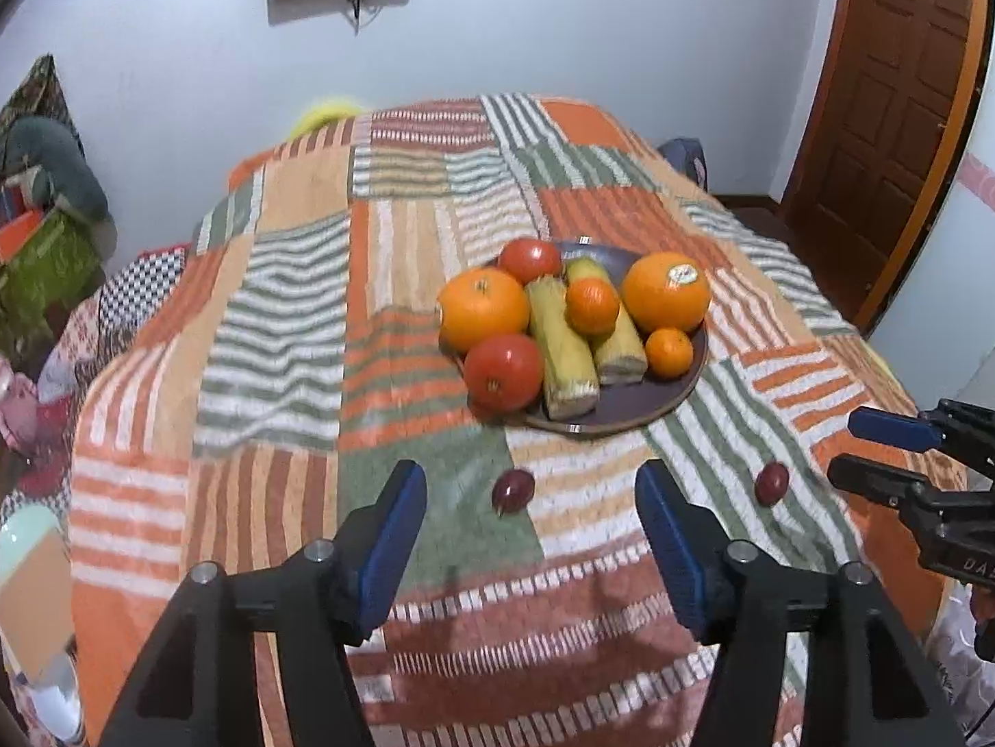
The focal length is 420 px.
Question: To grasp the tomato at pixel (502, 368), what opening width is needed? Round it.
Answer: I'd put it at 5 cm.

